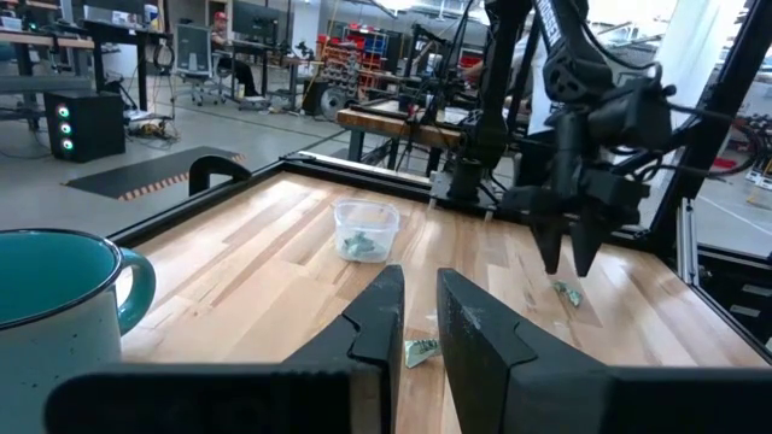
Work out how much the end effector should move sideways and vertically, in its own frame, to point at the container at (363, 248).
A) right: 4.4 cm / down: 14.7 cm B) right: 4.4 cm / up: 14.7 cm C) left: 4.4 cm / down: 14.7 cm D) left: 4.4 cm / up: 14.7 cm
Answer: C
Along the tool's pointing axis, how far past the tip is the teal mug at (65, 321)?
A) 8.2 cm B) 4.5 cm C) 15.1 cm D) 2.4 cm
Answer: A
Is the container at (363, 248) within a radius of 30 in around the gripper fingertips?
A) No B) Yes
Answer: B
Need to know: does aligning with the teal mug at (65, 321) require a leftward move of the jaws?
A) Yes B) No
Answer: A
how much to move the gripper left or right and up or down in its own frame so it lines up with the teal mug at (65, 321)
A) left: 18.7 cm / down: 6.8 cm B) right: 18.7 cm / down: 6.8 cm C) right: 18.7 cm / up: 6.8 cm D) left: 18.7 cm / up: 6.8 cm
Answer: A
